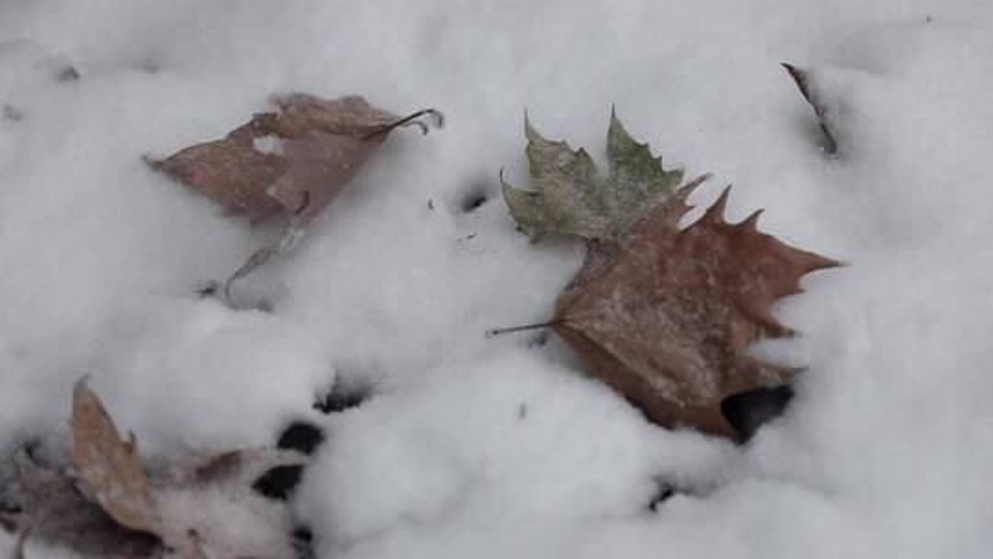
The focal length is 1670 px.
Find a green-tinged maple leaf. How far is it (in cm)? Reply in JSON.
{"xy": [587, 188], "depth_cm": 81.5}
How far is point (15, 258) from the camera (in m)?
0.815
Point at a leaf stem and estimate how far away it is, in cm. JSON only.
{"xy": [412, 122], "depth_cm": 86.1}
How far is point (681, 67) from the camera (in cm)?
87.1
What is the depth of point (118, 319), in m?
0.792
